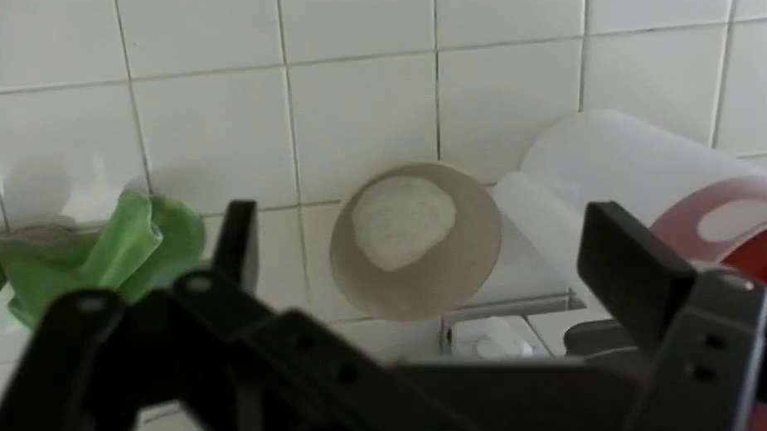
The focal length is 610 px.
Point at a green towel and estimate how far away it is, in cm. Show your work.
Location: (129, 259)
Edge pixels: (13, 289), (202, 221)
Size in the image = √((202 - 13)² + (289 - 221)²) = 201 px
Physical size ≈ 14.4 cm
Distance from the camera = focal length · physical size / size in the image = 610 · 14.4 / 201 = 43.7 cm
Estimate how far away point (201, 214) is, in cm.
47.1
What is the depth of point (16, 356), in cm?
50.2
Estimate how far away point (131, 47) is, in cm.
42.7
